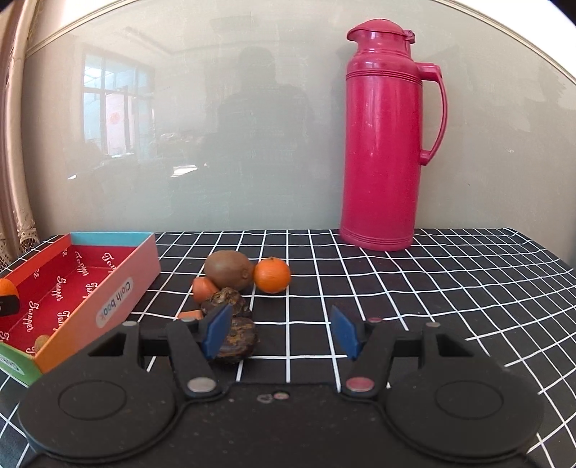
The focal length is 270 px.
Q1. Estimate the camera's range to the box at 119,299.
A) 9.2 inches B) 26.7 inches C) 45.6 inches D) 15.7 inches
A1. A

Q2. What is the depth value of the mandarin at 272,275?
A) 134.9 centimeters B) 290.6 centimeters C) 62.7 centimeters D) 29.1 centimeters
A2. D

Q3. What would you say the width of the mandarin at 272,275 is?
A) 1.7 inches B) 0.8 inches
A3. A

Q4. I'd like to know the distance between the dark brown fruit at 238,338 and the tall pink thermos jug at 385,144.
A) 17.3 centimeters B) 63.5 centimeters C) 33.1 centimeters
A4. C

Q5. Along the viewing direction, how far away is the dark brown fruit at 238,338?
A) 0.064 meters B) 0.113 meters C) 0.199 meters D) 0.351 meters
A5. C

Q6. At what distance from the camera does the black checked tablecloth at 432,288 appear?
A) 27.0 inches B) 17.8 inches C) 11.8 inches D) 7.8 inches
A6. C

